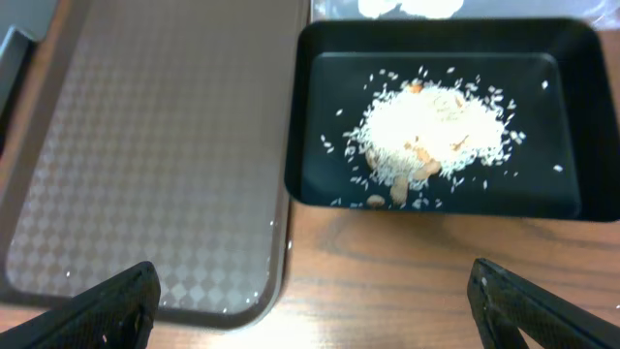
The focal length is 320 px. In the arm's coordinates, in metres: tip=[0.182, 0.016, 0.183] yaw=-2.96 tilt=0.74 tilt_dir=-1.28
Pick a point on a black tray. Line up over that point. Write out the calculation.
Black tray: pixel (524, 52)
Going straight down, the gripper lands at: (331, 279)
Gap right in the picture ≈ 0.200 m
Gap up in the picture ≈ 0.216 m
Picture right, in the arm's axes = (cos(yaw), sin(yaw)) = (cos(-2.96), sin(-2.96)) = (-0.984, -0.181)
Picture up, in the arm's axes = (-sin(yaw), cos(yaw)) = (0.181, -0.984)
Move = gap right × picture right + gap up × picture up = 0.200 × (-0.984, -0.181) + 0.216 × (0.181, -0.984) = (-0.158, -0.249) m
Goal = tip + move = (0.182, 0.016) + (-0.158, -0.249) = (0.024, -0.233) m
Distance to move = √((-0.158)² + (-0.249)²) = 0.295 m
Lined up before the move (within 0.02 m)? 0.295 ≥ 0.02, so no
